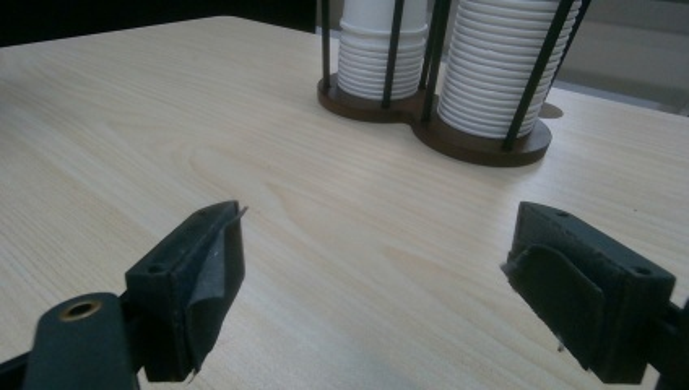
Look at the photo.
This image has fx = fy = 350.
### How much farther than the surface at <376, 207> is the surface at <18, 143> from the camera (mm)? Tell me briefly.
34mm.

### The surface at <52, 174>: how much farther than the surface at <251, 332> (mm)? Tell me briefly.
Around 75mm, I think.

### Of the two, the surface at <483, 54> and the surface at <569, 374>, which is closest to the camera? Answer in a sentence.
The nearer one is the surface at <569, 374>.

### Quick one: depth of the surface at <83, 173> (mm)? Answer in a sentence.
I'd say 217mm.

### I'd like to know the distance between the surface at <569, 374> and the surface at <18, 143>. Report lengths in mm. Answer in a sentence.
They're about 341mm apart.

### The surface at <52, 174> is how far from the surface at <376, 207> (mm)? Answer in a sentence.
I get 198mm.

